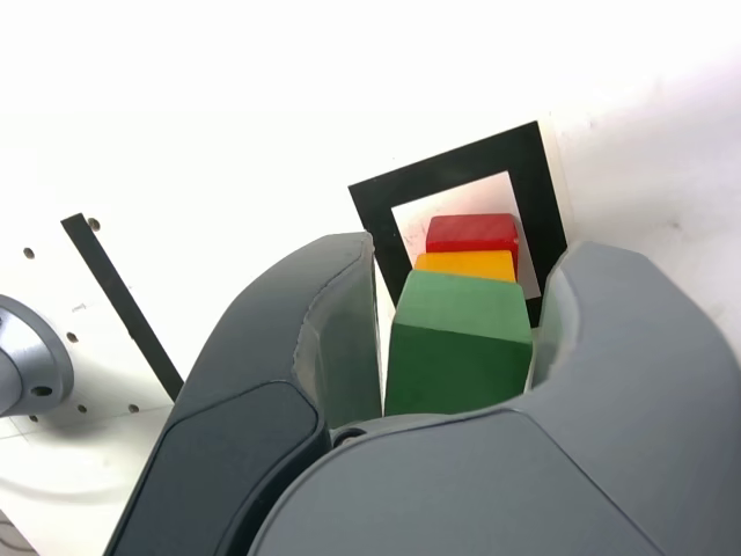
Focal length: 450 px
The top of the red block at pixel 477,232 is 40 mm above the tabletop.
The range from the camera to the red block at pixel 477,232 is 207 mm.
